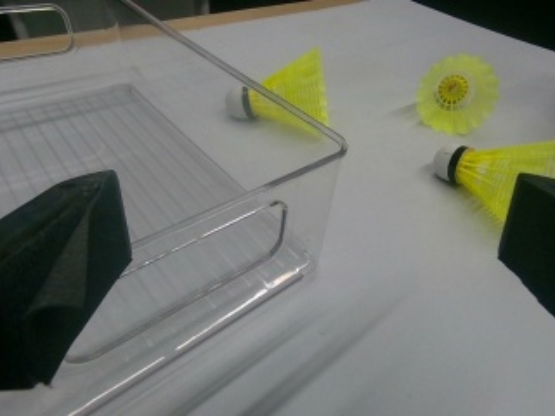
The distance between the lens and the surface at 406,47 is 48 cm.
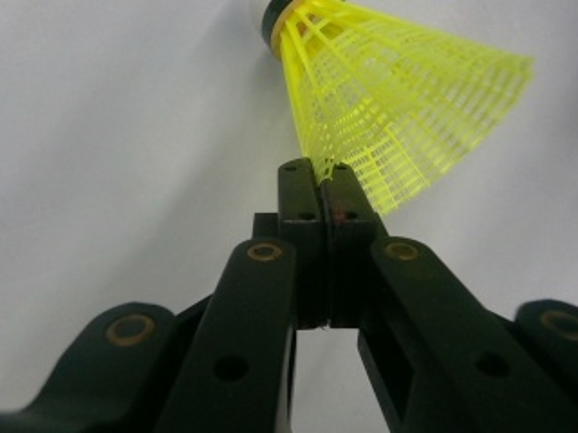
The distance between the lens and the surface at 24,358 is 13 cm.
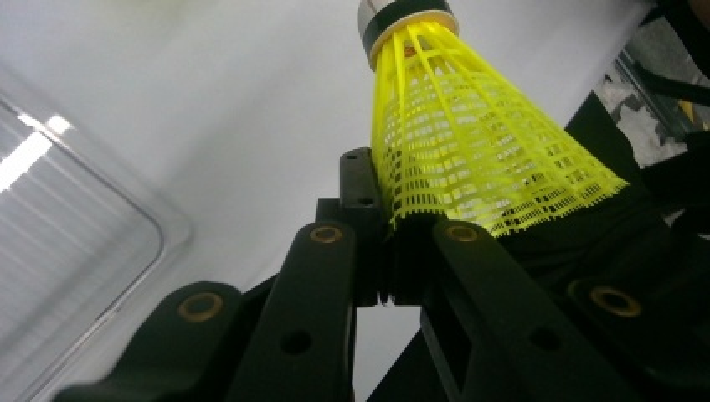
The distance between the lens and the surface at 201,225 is 19 cm.
